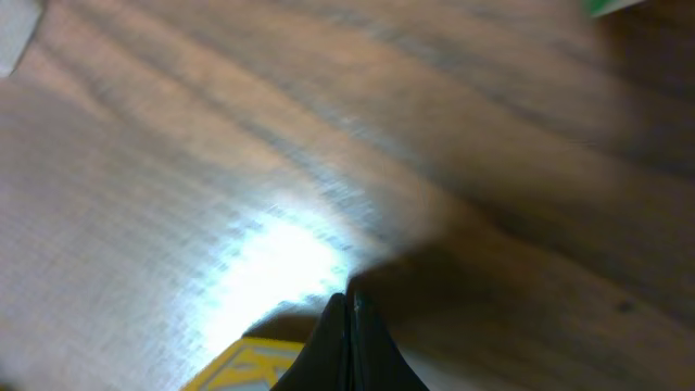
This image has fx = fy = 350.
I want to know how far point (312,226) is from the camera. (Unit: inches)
around 4.0 in
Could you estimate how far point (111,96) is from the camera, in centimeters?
around 11.4 cm
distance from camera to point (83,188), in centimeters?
around 11.9 cm
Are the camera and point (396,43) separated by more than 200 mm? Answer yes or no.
no
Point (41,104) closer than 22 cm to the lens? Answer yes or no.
yes
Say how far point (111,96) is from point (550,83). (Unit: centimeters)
around 12.9 cm
